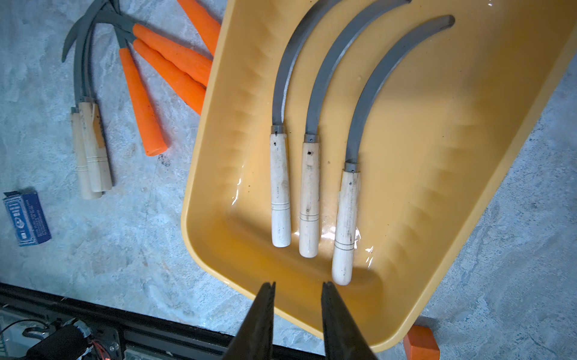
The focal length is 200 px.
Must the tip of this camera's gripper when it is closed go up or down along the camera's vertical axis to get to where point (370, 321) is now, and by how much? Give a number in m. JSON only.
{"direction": "down", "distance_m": 0.090}

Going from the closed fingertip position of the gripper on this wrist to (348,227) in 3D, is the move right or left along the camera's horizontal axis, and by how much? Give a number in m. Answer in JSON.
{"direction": "right", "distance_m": 0.061}

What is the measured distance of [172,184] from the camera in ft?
1.009

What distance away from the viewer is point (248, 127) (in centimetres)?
25.3

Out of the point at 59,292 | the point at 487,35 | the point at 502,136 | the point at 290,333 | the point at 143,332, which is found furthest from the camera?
the point at 59,292

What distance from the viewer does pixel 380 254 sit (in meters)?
0.245

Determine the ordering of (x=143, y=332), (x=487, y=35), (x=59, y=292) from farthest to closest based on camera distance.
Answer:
(x=59, y=292), (x=143, y=332), (x=487, y=35)

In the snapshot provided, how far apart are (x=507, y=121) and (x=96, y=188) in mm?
498

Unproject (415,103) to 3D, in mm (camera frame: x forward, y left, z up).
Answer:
(212, -127, 73)

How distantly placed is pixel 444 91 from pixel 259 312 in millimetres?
245

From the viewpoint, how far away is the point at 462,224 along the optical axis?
160mm

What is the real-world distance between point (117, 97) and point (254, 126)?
0.231 meters

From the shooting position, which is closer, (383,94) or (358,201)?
(383,94)

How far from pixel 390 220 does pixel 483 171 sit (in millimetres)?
99

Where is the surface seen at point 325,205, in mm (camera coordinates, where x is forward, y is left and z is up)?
(251, -39, -31)

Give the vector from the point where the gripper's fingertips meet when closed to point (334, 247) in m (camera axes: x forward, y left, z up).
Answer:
(0.145, -0.048, -0.026)

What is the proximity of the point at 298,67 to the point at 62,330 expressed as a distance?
0.598 metres

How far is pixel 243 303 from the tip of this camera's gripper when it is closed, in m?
0.263

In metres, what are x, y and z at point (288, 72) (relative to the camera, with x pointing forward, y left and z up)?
(0.231, 0.006, 0.113)

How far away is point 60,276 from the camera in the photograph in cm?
40.5

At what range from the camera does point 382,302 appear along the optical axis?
222mm

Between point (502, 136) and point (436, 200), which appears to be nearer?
point (502, 136)

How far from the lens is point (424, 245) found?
194 mm

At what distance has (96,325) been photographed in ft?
1.260

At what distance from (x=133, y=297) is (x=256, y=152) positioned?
35.3cm

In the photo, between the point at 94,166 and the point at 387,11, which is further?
the point at 94,166

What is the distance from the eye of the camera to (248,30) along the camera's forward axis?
199 mm
